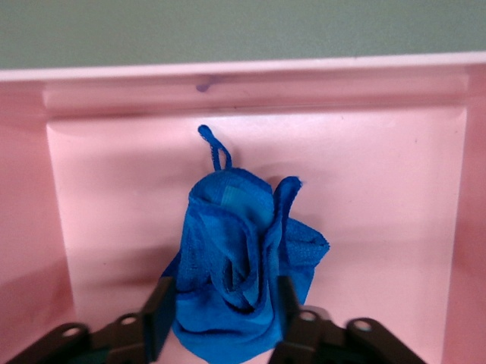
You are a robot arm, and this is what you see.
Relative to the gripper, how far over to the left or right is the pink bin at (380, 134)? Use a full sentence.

Centering the tool tip on the pink bin at (380, 134) calls for a sideways translation of 0.11 metres to the right.

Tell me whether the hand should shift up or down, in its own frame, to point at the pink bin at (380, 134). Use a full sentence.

In the tool frame, pointing straight at the pink bin at (380, 134) requires the gripper to move up.

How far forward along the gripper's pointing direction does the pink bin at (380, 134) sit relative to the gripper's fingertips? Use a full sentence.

For the fingertips to be even with the pink bin at (380, 134), the arm must advance 0.06 metres.

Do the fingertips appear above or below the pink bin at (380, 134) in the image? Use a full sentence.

The fingertips appear below the pink bin at (380, 134) in the image.

